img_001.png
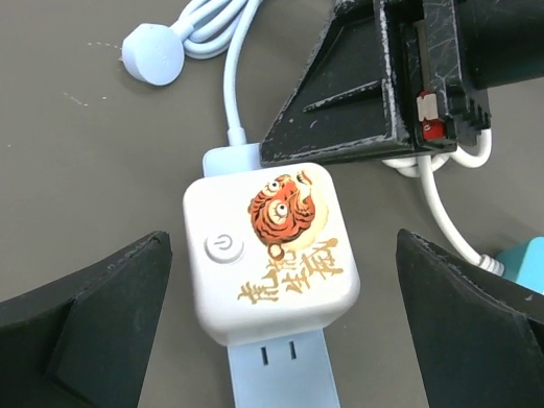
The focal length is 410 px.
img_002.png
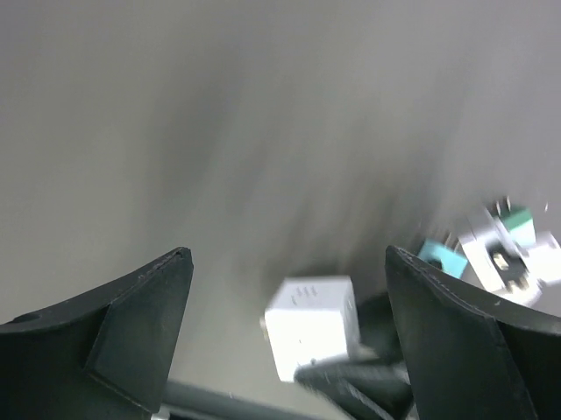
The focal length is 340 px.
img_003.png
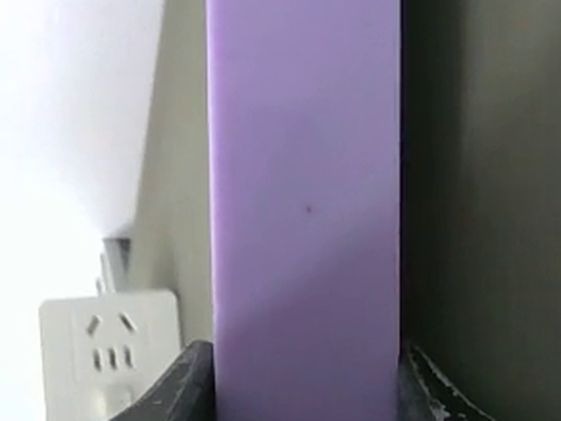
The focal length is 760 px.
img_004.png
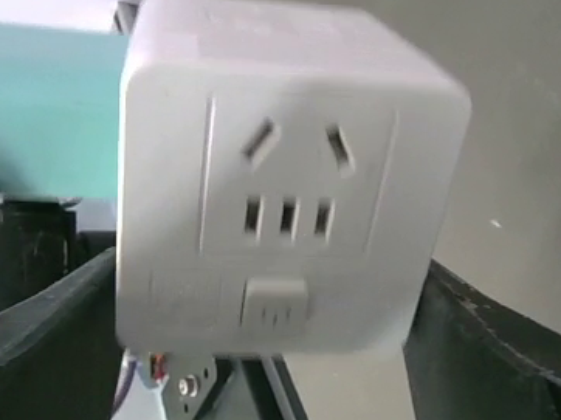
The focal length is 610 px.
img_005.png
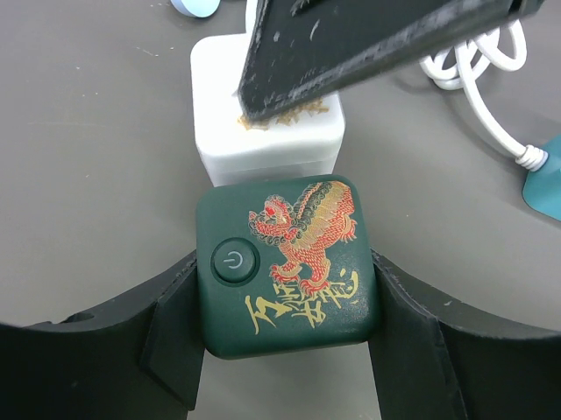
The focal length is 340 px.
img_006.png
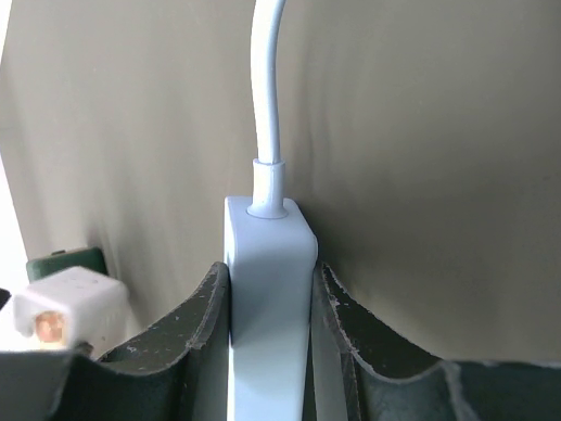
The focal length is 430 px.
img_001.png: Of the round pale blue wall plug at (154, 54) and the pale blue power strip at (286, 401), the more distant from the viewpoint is the round pale blue wall plug.
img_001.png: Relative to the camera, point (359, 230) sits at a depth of 24 centimetres.
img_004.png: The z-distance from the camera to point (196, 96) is 9 centimetres.
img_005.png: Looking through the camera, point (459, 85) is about 23 centimetres away.
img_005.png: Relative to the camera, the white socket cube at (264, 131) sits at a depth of 13 centimetres.
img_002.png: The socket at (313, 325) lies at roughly 25 centimetres from the camera.
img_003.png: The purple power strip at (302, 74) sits 12 centimetres from the camera.
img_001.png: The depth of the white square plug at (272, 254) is 14 centimetres.
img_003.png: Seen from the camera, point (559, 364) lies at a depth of 11 centimetres.
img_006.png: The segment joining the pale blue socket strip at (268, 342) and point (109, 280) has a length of 23 centimetres.
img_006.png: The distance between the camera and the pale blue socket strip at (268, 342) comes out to 13 centimetres.
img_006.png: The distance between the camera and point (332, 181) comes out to 15 centimetres.
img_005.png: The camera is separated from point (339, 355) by 18 centimetres.
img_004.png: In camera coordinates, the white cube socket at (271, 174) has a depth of 10 centimetres.
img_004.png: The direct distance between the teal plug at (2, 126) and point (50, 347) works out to 4 centimetres.
